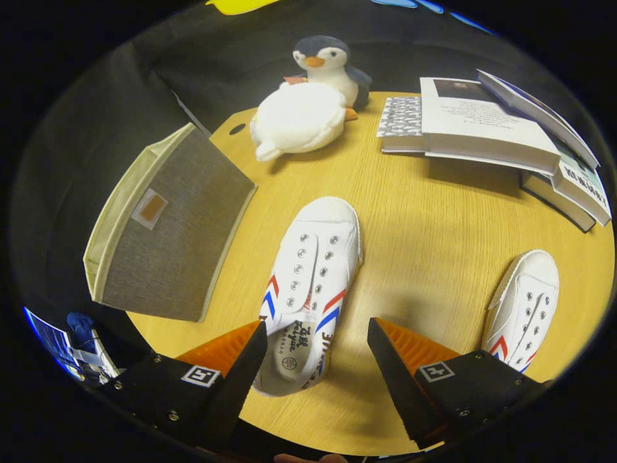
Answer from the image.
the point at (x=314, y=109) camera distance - 257 mm
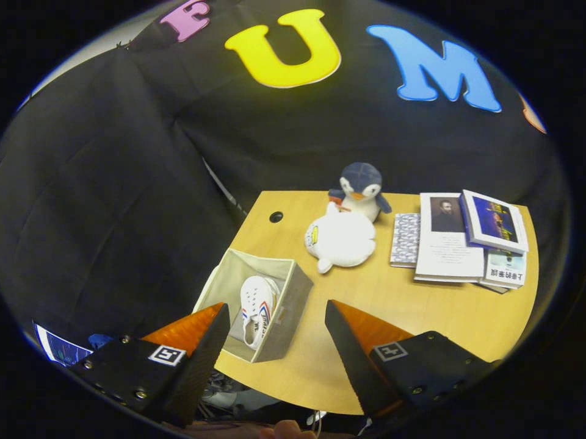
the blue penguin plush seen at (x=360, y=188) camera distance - 441 mm
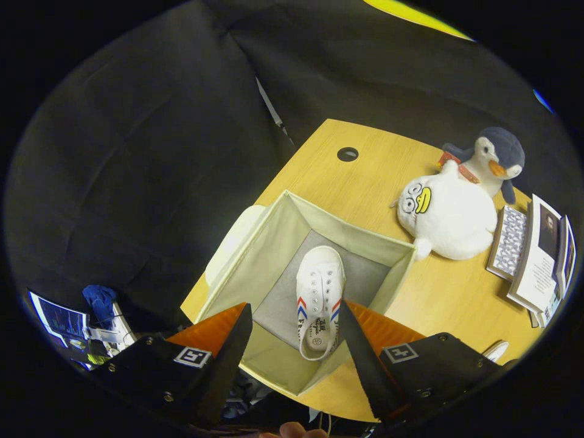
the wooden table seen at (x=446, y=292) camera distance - 265 mm
